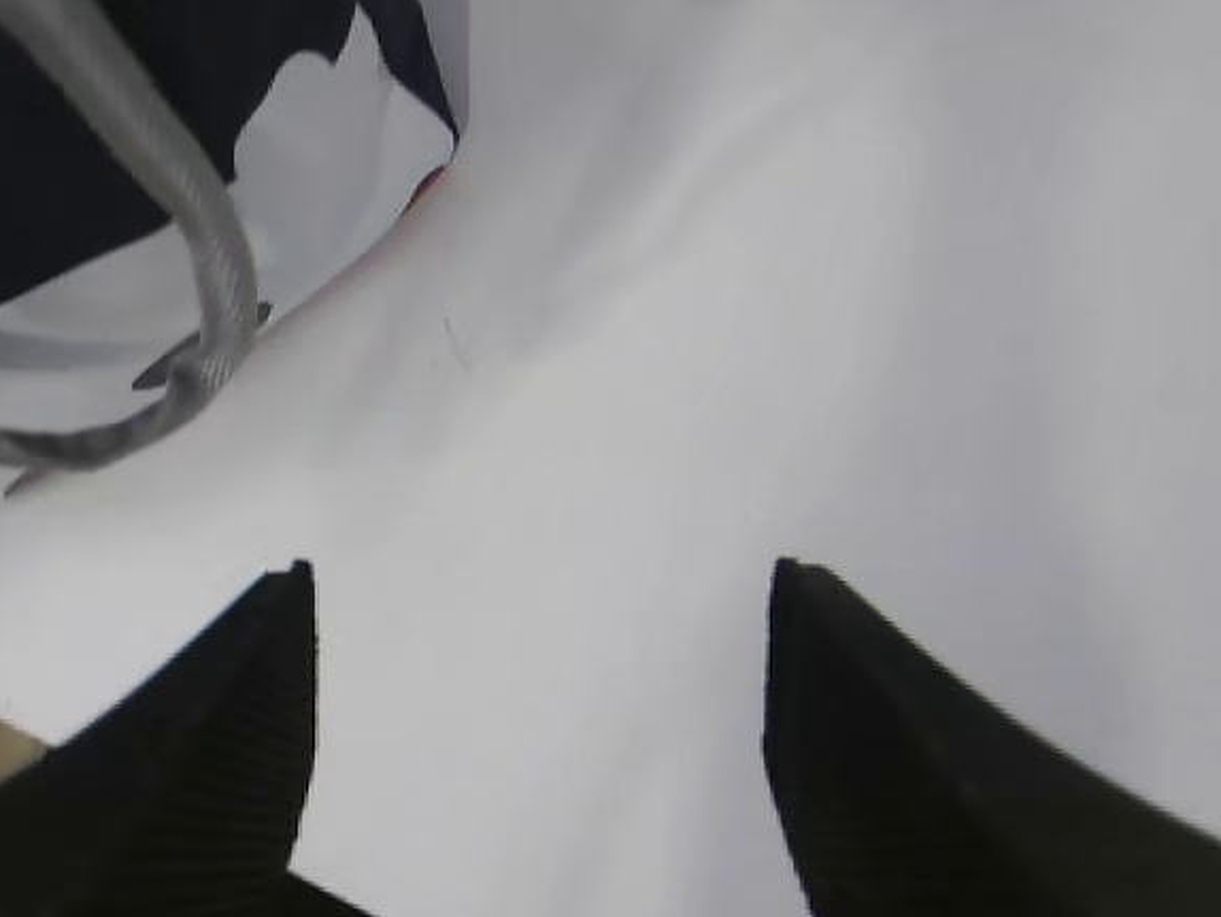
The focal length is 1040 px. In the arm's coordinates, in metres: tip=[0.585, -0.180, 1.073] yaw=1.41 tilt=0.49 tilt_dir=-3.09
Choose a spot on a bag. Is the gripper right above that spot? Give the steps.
Bag: at (54, 115)
Spot straight below the gripper: (602, 525)
Offset right in the picture ≈ -0.118 m
Offset up in the picture ≈ 0.100 m
Picture right, in the arm's axes = (cos(yaw), sin(yaw)) = (cos(1.41), sin(1.41)) = (0.160, 0.987)
Picture up, in the arm's axes = (-sin(yaw), cos(yaw)) = (-0.987, 0.160)
Move = offset right × picture right + offset up × picture up = -0.118 × (0.160, 0.987) + 0.100 × (-0.987, 0.160) = (-0.118, -0.100) m
Target = tip + move = (0.585, -0.180) + (-0.118, -0.100) = (0.467, -0.280) m
Length of the move = √((-0.118)² + (-0.100)²) = 0.155 m
Lined up (within 0.02 m)? 0.155 ≥ 0.02, so no
